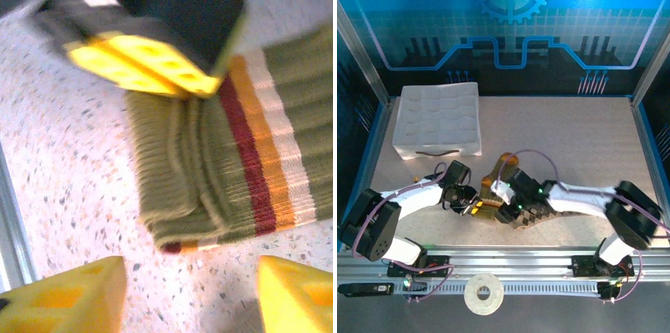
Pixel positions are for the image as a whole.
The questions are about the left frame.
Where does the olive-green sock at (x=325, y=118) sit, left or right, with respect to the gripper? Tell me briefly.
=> Right!
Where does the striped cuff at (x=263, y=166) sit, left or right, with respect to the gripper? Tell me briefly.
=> Right!
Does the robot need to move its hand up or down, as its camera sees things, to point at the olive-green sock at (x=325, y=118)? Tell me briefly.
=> I'd say up.
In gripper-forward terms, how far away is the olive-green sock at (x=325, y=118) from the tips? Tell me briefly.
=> Close to 6 centimetres.
